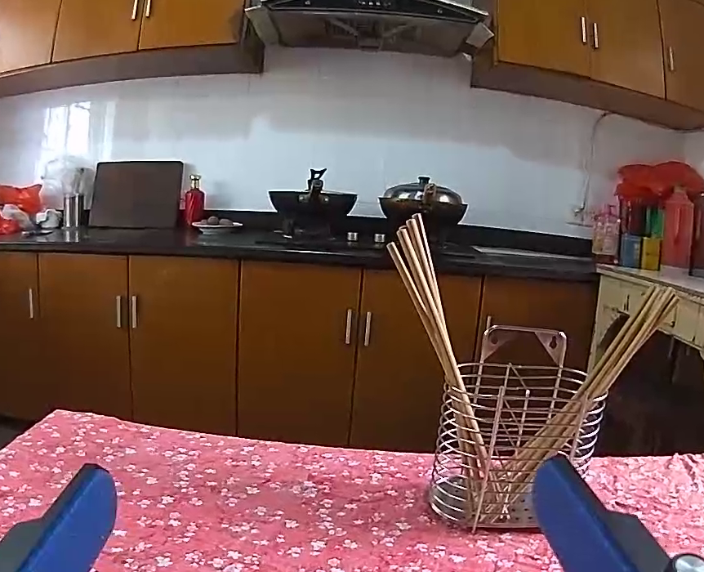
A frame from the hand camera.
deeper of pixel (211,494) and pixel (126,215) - Pixel (126,215).
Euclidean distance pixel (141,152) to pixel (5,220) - 0.7 metres.
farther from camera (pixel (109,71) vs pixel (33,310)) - Pixel (109,71).
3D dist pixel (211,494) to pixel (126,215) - 1.8 metres.
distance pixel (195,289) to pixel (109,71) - 1.1 metres.
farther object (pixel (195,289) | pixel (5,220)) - Pixel (5,220).
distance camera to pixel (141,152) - 2.0 metres.
